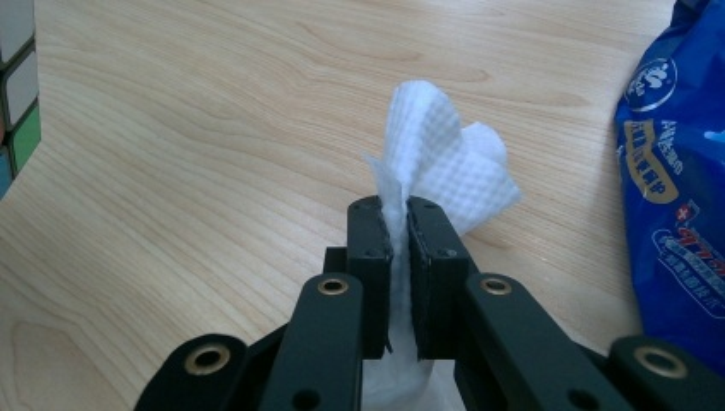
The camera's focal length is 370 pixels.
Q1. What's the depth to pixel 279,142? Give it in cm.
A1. Approximately 19.0 cm.

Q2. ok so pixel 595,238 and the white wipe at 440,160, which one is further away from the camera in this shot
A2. Pixel 595,238 sits farther back.

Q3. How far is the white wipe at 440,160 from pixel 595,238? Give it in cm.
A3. I get 7.2 cm.

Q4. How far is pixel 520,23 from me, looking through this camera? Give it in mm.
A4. 226 mm or so.

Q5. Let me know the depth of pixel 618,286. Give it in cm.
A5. It's roughly 12.7 cm from the lens.

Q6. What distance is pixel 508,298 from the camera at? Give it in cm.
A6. 6.6 cm or so.

